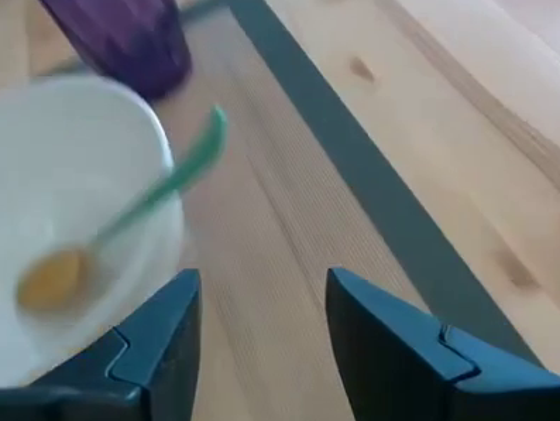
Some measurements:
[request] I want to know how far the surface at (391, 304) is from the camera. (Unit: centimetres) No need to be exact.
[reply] ~9 cm
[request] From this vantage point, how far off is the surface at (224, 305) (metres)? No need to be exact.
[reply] ~0.22 m
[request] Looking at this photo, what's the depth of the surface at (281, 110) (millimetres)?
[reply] ~275 mm
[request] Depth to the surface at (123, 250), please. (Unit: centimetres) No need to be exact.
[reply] ~22 cm
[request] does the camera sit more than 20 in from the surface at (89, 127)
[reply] no
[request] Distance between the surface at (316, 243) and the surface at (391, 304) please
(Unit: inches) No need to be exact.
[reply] ~5 in
